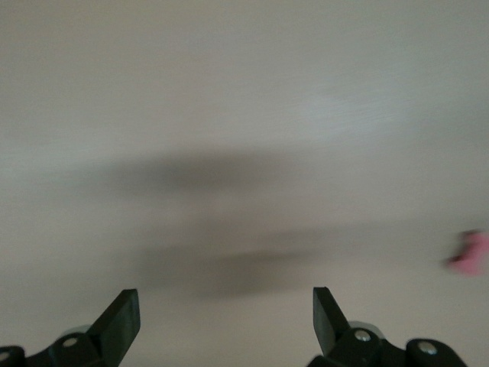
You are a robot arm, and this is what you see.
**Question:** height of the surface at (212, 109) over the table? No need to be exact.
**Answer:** 0 millimetres.

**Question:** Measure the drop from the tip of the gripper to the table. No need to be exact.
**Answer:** 64 millimetres.

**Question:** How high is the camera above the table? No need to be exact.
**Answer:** 216 millimetres.

